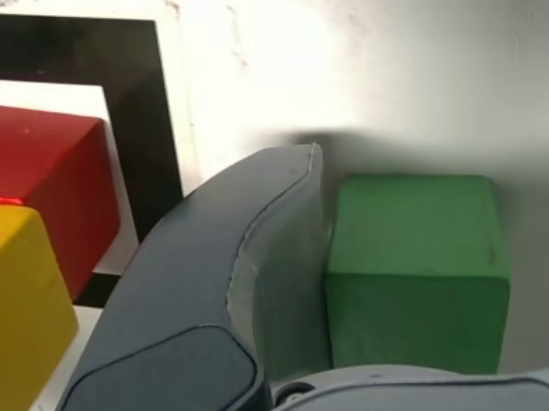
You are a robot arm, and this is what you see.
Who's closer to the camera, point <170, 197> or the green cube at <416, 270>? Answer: the green cube at <416, 270>
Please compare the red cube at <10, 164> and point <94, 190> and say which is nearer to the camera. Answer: the red cube at <10, 164>
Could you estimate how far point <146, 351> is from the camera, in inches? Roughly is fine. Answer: about 3 inches
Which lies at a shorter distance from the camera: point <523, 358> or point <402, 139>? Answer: point <402, 139>
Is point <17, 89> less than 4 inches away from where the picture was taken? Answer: no
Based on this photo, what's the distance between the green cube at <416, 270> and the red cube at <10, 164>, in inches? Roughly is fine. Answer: about 4 inches
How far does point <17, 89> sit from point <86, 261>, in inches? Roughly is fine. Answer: about 2 inches
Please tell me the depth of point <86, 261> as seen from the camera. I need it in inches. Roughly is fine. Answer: about 6 inches
